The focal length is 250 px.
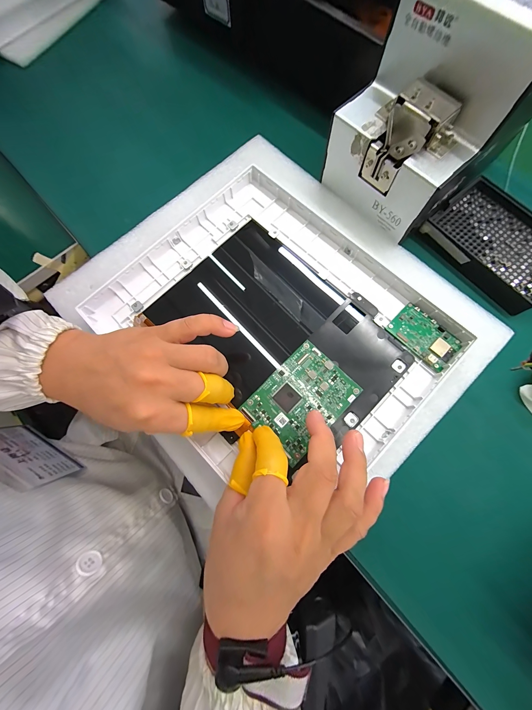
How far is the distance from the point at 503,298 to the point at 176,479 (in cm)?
47.6

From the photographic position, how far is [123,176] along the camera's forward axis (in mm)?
734

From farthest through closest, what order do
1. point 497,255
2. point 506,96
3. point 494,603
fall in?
point 497,255
point 494,603
point 506,96

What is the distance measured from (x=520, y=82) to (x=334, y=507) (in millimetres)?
318

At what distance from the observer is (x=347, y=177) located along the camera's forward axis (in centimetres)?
27.1

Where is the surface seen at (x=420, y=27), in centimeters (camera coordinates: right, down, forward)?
(12.0, -25.4, 19.1)

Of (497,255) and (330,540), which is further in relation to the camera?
(497,255)

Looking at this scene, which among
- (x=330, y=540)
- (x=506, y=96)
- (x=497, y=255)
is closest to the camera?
(x=330, y=540)

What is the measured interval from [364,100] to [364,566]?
1.400 feet

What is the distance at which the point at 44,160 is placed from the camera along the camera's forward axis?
0.629 meters

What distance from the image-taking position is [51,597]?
7.21 inches

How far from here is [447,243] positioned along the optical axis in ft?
0.880

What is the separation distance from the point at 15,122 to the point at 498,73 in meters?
0.859

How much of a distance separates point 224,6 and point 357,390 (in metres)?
0.544

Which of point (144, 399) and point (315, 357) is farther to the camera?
point (315, 357)

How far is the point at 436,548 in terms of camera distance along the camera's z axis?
0.231 metres

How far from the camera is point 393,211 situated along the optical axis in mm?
254

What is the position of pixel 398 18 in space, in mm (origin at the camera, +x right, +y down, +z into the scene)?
(106, -267, 196)

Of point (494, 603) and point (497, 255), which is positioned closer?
point (494, 603)

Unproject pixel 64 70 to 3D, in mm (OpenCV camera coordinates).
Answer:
(-380, -536, 464)

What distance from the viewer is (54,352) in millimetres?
177

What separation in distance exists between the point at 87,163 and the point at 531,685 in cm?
114.1

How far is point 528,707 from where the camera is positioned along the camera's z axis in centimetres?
19.0
